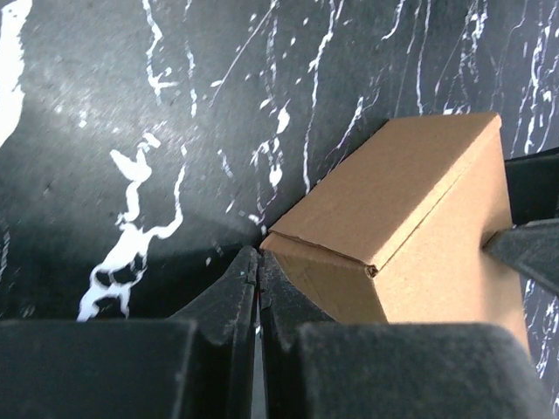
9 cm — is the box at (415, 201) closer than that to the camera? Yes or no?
no

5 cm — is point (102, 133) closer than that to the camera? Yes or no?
no

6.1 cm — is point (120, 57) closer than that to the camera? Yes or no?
no

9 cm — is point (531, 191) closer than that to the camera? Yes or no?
no

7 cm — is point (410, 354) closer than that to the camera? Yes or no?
yes

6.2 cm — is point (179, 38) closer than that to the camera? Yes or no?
no

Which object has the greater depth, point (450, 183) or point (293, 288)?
point (450, 183)

